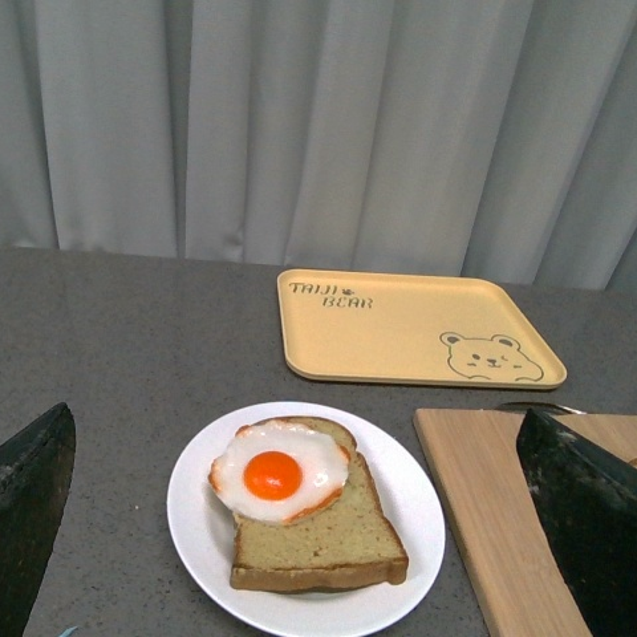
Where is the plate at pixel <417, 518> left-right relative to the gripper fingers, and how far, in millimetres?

right by 115 millimetres

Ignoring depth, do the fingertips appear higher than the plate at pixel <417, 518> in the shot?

yes

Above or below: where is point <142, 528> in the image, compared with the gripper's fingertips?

below

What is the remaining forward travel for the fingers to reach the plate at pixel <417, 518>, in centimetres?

approximately 18.0 centimetres

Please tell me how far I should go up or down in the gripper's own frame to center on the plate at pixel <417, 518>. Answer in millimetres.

down by 242 millimetres

